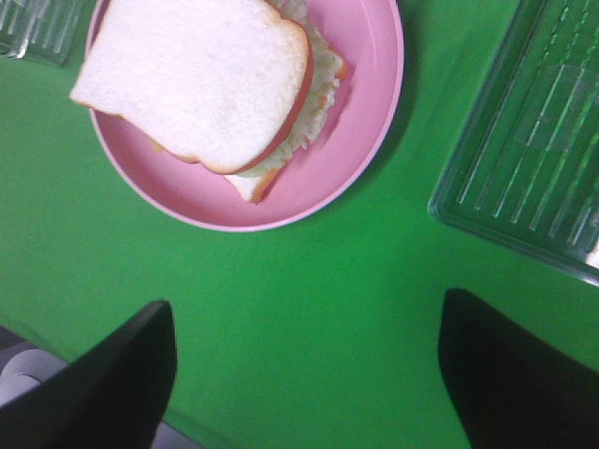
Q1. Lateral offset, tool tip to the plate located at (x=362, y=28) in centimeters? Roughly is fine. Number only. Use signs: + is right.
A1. +4

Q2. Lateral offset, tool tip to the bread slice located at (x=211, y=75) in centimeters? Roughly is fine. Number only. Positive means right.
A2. -5

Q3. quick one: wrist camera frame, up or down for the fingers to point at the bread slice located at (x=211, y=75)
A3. up

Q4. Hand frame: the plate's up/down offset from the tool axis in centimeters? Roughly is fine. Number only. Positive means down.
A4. -7

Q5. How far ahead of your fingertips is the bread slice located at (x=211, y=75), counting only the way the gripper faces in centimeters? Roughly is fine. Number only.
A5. 17

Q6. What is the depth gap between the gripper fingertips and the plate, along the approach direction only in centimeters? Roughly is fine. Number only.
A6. 21

